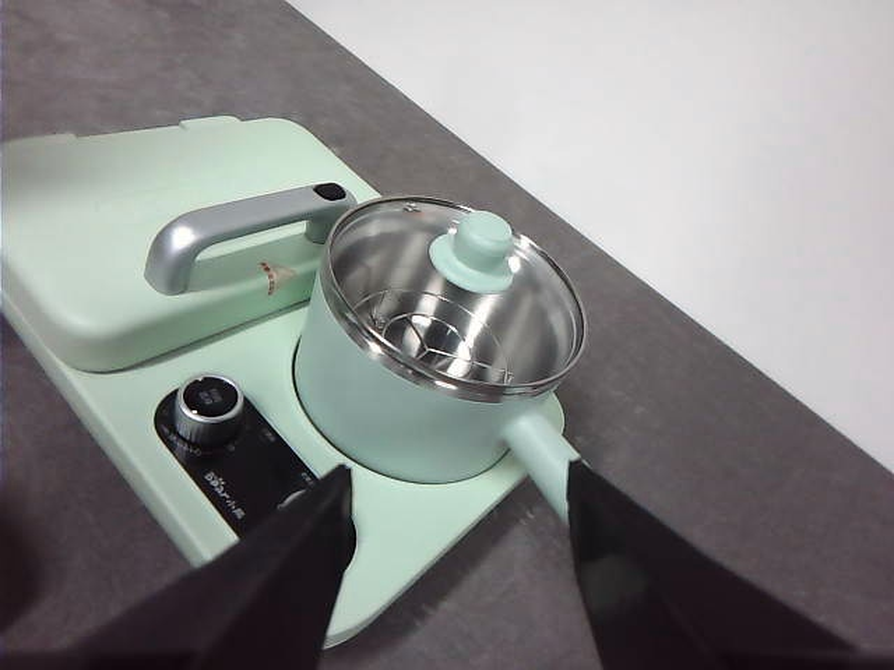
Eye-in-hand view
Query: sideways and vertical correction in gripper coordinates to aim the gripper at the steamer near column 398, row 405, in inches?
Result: Left: 1.2 inches, then down: 3.1 inches
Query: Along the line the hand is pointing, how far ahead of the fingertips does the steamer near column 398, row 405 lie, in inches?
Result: 7.3 inches
